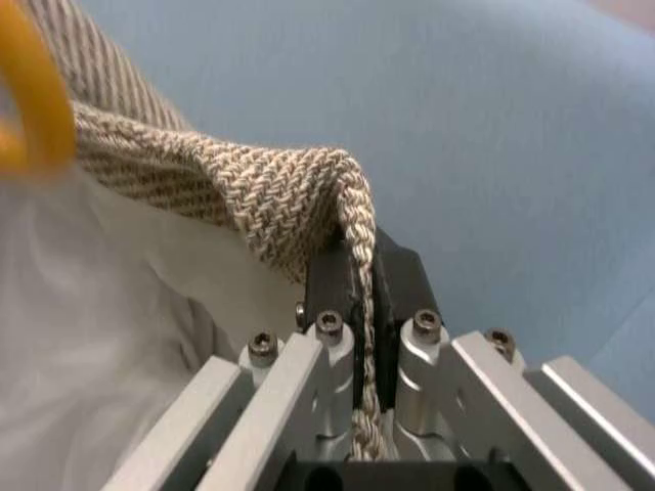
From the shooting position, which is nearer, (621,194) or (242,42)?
(621,194)

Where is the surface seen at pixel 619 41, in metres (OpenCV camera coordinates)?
(0.328, -0.169, 0.366)

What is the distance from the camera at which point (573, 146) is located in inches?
14.79

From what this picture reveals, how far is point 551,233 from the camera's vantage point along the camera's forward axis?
0.41m

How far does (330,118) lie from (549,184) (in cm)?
29.2

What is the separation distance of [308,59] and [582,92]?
13.41 inches

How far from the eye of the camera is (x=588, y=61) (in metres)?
0.36

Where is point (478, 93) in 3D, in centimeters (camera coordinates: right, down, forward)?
(18.9, -13.9, 40.5)

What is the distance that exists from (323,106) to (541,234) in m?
0.32

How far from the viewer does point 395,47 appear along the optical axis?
43.3 cm

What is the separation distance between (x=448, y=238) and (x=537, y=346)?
6.26 inches

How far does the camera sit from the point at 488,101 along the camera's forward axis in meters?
0.40

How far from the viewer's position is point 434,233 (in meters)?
0.47

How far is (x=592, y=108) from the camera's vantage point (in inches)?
14.24

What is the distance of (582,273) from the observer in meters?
0.40

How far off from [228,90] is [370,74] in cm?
24.7

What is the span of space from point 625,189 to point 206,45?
1.969 feet

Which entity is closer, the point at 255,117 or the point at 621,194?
the point at 621,194

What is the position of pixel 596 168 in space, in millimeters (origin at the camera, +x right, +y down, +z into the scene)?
(307, -65, 371)

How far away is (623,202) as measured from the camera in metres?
0.37

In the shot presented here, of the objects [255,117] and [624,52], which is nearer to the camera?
[624,52]
